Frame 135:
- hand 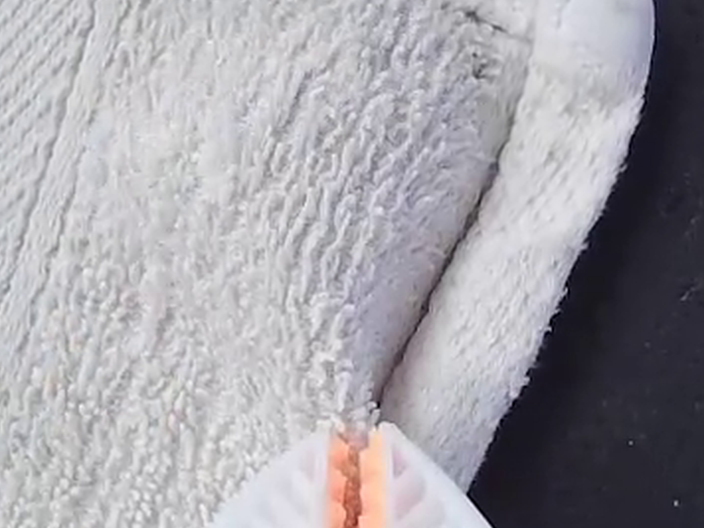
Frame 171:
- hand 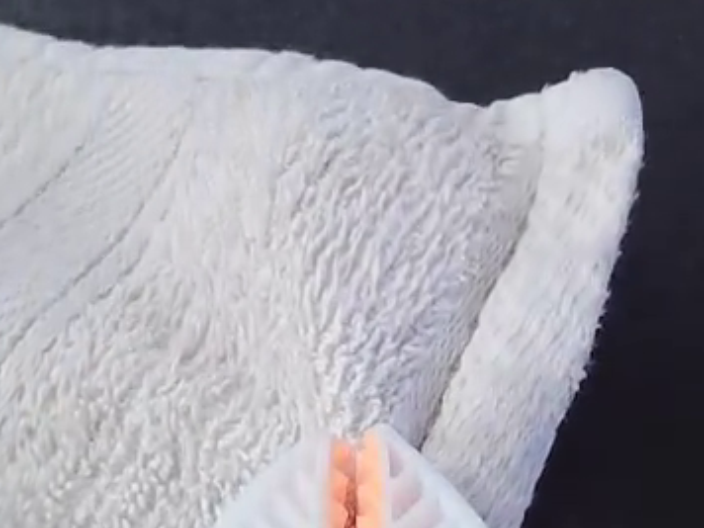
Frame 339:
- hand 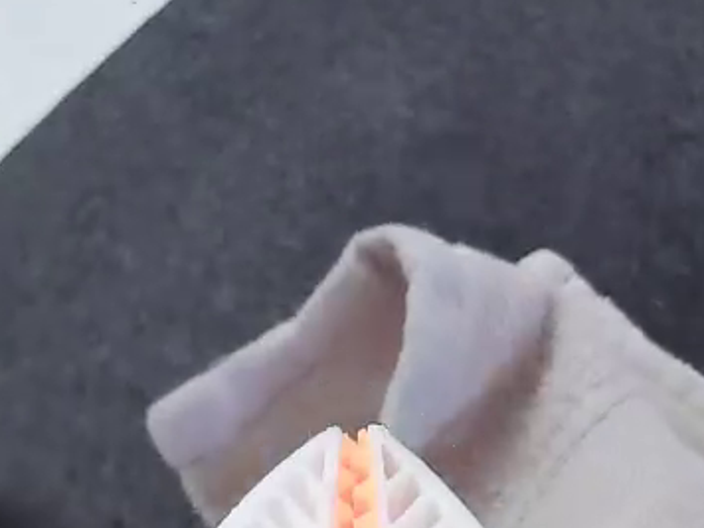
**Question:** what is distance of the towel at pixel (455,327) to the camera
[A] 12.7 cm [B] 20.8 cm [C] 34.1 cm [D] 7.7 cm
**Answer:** B

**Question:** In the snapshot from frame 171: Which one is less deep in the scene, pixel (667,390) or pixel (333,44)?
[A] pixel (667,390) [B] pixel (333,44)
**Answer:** A

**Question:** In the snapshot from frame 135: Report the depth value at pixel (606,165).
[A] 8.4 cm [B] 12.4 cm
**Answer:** B

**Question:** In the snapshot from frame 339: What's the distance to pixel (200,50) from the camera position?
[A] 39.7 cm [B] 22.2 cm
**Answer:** A

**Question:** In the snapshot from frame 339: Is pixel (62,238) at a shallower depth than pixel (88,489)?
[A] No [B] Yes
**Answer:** A

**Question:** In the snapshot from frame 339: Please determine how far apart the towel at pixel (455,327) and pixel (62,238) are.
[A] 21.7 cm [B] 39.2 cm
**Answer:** A

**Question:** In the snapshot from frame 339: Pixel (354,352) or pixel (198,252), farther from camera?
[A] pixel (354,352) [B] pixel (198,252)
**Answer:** B

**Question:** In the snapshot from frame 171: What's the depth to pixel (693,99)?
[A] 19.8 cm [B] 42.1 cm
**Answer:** A

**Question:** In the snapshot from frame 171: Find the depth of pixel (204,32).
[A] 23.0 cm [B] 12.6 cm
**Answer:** A

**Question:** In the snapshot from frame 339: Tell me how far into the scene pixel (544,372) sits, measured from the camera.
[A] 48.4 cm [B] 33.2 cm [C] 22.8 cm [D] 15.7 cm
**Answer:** C

